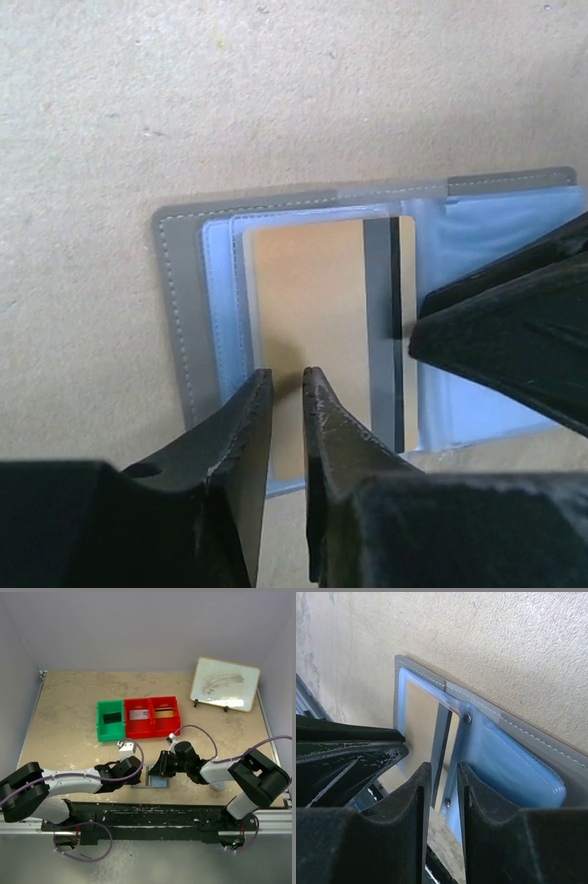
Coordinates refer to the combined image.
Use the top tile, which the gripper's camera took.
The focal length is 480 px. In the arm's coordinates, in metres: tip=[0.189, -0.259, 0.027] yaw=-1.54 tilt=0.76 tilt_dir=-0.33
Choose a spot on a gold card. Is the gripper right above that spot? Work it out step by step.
Gold card: pixel (307, 282)
Spot straight below the gripper: (278, 369)
Error right in the picture ≈ 0.010 m
Error up in the picture ≈ 0.029 m
Picture right, in the arm's axes = (cos(yaw), sin(yaw)) = (cos(-1.54), sin(-1.54)) = (0.031, -1.000)
Picture up, in the arm's axes = (-sin(yaw), cos(yaw)) = (1.000, 0.031)
Move = error right · picture right + error up · picture up = 0.010 · (0.031, -1.000) + 0.029 · (1.000, 0.031) = (0.029, -0.009) m
Target = tip + move = (0.189, -0.259) + (0.029, -0.009) = (0.218, -0.268) m
Distance to move = √(0.029² + (-0.009)²) = 0.030 m
Lined up (within 0.02 m)? 0.030 ≥ 0.02, so no
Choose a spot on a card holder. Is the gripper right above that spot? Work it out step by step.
Card holder: pixel (179, 307)
Spot straight below the gripper: (278, 369)
Error right in the picture ≈ -0.030 m
Error up in the picture ≈ 0.021 m
Picture right, in the arm's axes = (cos(yaw), sin(yaw)) = (cos(-1.54), sin(-1.54)) = (0.031, -1.000)
Picture up, in the arm's axes = (-sin(yaw), cos(yaw)) = (1.000, 0.031)
Move = error right · picture right + error up · picture up = -0.030 · (0.031, -1.000) + 0.021 · (1.000, 0.031) = (0.020, 0.031) m
Target = tip + move = (0.189, -0.259) + (0.020, 0.031) = (0.209, -0.228) m
Distance to move = √(0.020² + 0.031²) = 0.037 m
Lined up (within 0.02 m)? 0.037 ≥ 0.02, so no
